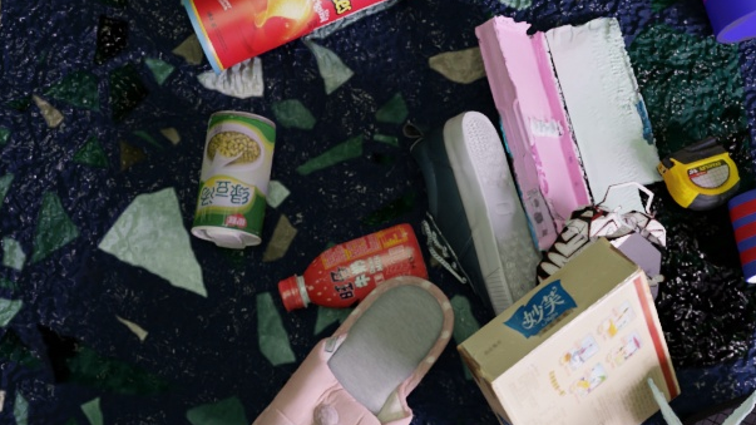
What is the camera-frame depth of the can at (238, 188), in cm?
111.1
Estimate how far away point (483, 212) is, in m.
1.03
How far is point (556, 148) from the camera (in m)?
1.08
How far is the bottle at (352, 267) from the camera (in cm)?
108.9
